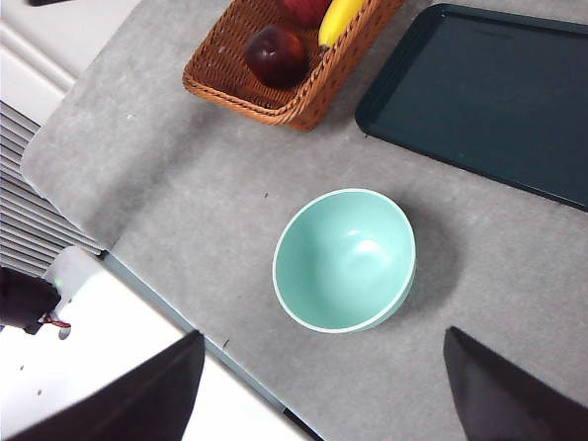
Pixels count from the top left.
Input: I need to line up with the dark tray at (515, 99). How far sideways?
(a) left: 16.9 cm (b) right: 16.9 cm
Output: b
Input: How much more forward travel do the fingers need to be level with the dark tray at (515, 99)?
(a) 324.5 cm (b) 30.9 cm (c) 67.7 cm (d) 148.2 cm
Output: b
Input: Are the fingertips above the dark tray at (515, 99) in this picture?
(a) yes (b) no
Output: b
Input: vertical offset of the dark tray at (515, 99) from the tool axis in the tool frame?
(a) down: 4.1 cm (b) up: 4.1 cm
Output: b
